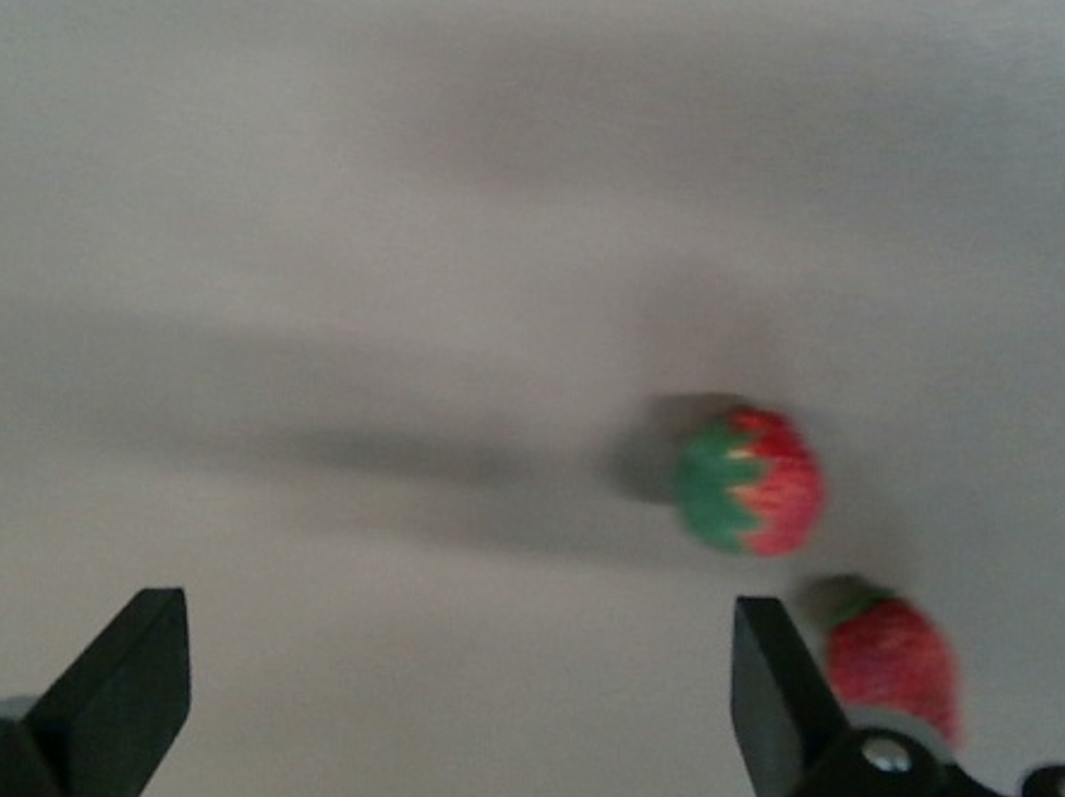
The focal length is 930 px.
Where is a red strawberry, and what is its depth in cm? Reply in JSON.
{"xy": [889, 654], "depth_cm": 21.0}
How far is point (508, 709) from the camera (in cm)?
23.8
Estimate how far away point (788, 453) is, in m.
0.19
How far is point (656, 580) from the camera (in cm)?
22.5
